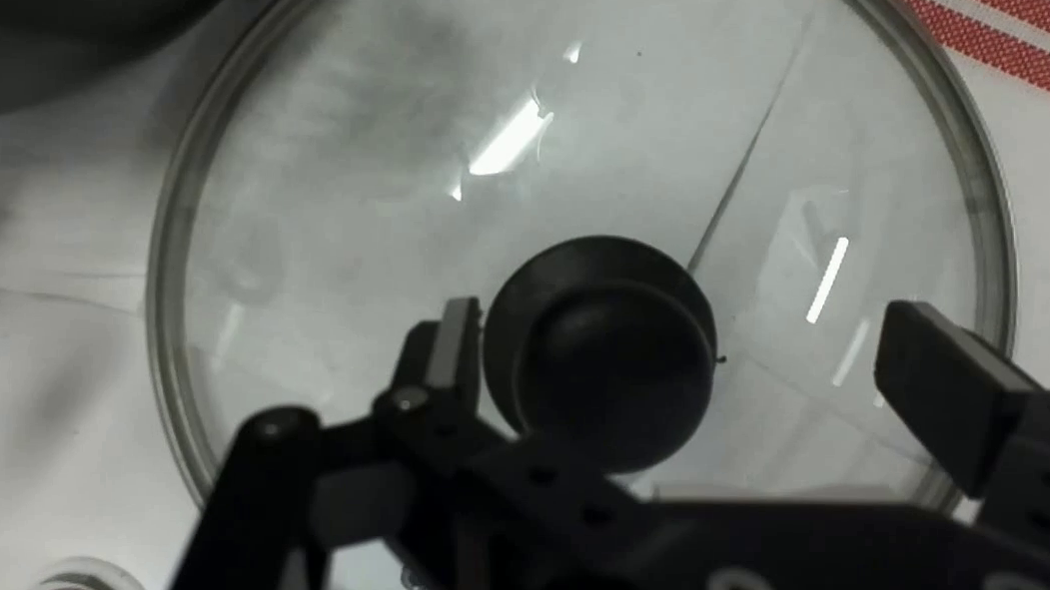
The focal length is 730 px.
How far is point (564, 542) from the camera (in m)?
0.081
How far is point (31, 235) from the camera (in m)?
0.224
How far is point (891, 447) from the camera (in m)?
0.229
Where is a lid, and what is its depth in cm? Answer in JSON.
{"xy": [579, 59], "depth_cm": 21.2}
